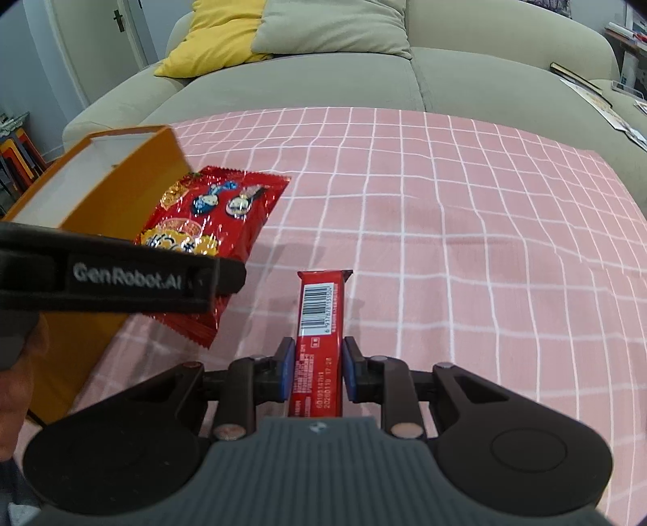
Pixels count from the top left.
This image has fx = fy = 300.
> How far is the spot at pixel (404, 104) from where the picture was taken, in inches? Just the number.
18.4
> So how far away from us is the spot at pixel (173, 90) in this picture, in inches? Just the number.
30.5
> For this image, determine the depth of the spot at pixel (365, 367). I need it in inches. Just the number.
4.0
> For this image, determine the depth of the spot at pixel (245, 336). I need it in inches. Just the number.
8.9
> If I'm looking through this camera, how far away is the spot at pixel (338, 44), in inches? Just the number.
25.7
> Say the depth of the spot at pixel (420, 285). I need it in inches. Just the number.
9.1
